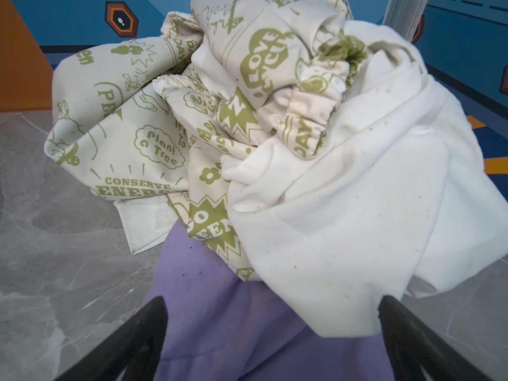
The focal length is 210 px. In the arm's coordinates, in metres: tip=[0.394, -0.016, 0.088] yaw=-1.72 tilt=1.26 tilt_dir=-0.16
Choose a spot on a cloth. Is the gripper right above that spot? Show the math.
Cloth: pixel (236, 335)
Spot straight below the gripper: (269, 341)
Offset right in the picture ≈ -0.022 m
Offset up in the picture ≈ 0.004 m
Picture right, in the arm's axes = (cos(yaw), sin(yaw)) = (cos(-1.72), sin(-1.72)) = (-0.149, -0.989)
Picture up, in the arm's axes = (-sin(yaw), cos(yaw)) = (0.989, -0.149)
Move = offset right × picture right + offset up × picture up = -0.022 × (-0.149, -0.989) + 0.004 × (0.989, -0.149) = (0.007, 0.021) m
Target = tip + move = (0.394, -0.016) + (0.007, 0.021) = (0.401, 0.005) m
Distance to move = √(0.007² + 0.021²) = 0.022 m
Lined up (within 0.02 m)? 0.022 ≥ 0.02, so no
